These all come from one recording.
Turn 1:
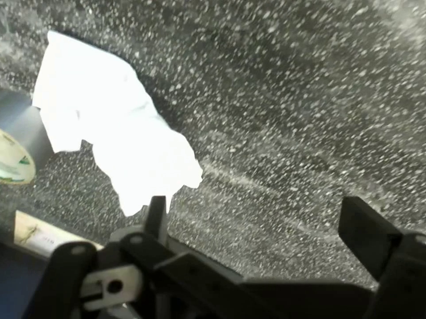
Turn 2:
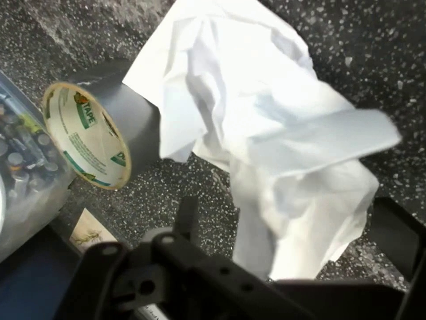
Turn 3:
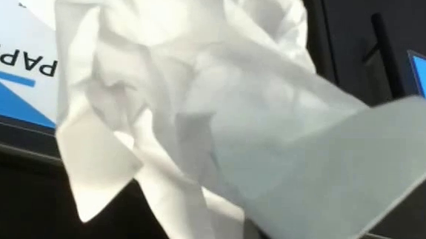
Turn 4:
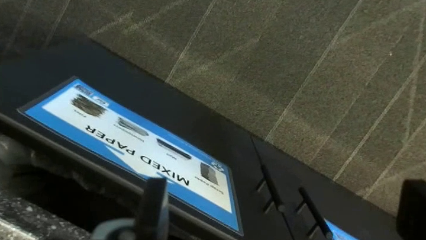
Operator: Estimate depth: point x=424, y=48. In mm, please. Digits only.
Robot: 1041
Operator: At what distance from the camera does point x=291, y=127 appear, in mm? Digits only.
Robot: 1094
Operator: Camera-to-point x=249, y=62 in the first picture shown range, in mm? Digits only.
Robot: 239
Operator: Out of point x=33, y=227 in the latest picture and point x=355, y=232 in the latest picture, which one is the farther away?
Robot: point x=355, y=232 in the latest picture
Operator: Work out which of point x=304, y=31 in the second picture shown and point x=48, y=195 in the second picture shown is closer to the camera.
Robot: point x=304, y=31 in the second picture shown
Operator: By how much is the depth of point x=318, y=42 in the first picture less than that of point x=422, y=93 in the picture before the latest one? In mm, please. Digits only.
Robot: 334
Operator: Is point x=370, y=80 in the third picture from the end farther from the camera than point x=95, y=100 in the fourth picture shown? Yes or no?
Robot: no
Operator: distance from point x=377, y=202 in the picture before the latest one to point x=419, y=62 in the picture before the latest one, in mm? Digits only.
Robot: 506
